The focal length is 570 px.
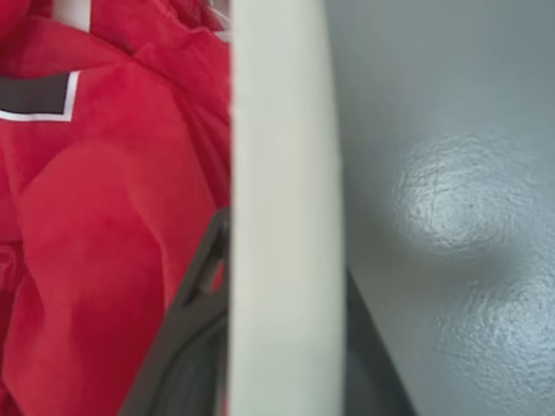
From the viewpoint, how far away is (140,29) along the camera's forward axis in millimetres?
170

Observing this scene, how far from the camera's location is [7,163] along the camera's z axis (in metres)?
0.19

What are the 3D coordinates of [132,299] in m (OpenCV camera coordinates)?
(-0.038, 0.024, 0.148)

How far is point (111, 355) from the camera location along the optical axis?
144 mm

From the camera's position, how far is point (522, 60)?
7.93 inches

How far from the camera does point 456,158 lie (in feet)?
0.68

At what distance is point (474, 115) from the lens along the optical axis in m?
0.20

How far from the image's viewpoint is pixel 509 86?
7.98 inches

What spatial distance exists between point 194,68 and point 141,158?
0.04 meters

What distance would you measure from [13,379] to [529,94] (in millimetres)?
188

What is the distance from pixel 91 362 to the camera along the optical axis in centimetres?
14.3

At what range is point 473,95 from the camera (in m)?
0.20

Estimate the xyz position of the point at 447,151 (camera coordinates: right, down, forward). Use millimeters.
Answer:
(61, -20, 206)

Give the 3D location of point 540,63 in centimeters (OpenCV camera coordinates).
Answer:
(9.3, -5.1, 20.1)

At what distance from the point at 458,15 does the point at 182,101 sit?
107 mm
